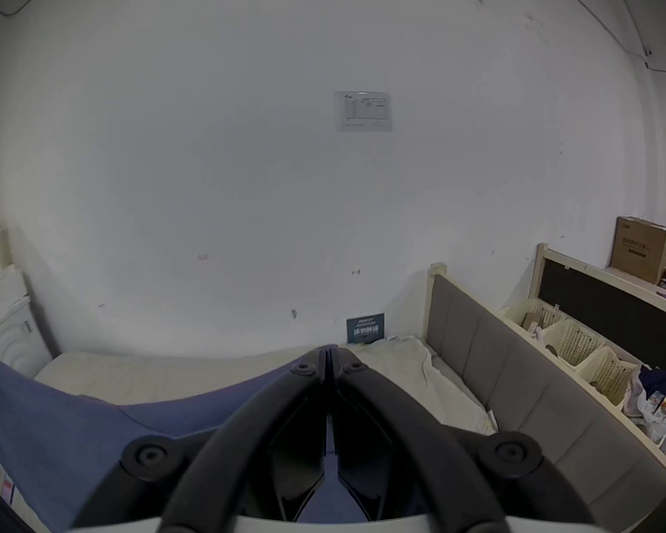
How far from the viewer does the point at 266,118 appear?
30.58 inches

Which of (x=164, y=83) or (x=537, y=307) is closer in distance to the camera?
(x=164, y=83)

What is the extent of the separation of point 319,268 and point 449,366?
2.061 ft

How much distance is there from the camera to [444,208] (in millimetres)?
998

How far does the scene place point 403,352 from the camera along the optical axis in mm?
981

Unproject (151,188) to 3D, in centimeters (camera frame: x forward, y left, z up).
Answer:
(78.1, 70.8, 28.7)

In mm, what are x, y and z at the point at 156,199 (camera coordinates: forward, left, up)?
(800, 684, 243)

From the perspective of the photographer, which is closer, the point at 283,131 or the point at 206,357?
the point at 283,131

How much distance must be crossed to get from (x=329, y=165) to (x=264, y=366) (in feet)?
2.741

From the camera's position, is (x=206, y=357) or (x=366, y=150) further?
(x=206, y=357)

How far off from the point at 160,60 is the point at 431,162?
1.202 meters

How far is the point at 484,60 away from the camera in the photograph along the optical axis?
773 millimetres

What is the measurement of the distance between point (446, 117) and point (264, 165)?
77.0 cm

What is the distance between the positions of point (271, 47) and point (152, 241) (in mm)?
888

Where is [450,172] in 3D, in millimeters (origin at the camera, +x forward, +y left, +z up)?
(948, -503, 393)

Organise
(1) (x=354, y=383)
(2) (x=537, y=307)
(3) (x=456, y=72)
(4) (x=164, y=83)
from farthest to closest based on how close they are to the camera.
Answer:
(2) (x=537, y=307) → (3) (x=456, y=72) → (4) (x=164, y=83) → (1) (x=354, y=383)

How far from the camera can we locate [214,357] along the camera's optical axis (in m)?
1.038

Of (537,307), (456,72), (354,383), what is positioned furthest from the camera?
(537,307)

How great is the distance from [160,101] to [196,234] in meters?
0.557

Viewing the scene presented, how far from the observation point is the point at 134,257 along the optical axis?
0.851 metres

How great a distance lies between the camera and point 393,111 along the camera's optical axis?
2.725 ft

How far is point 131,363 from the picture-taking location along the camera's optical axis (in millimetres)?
901

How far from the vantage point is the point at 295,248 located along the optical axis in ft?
3.129
